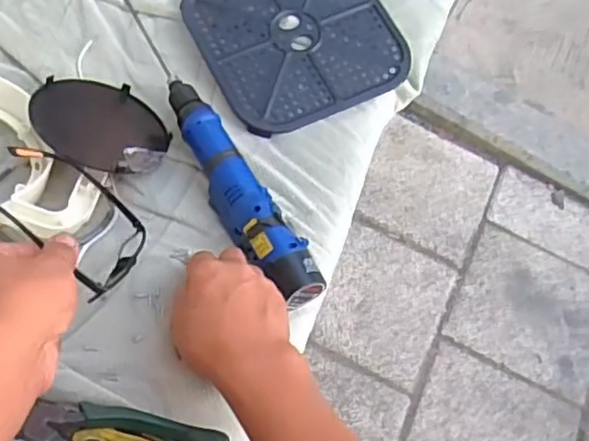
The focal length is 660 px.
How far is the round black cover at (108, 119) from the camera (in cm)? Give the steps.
Endpoints: (28, 116), (172, 136)
True span ≈ 15.0 cm
Apparent span = √((172 - 28)² + (136 - 116)²) = 145 px
Distance from the camera = focal length · true span / apparent span = 660 · 15.0 / 145 = 68.3 cm
